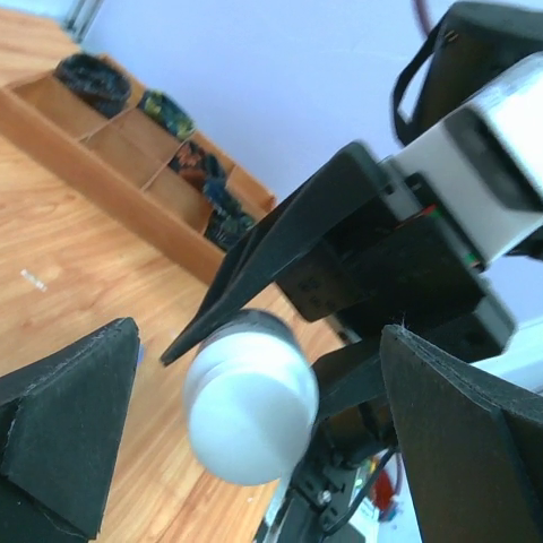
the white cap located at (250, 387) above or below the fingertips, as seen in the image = below
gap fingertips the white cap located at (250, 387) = 0.020 m
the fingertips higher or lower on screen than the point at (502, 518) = higher
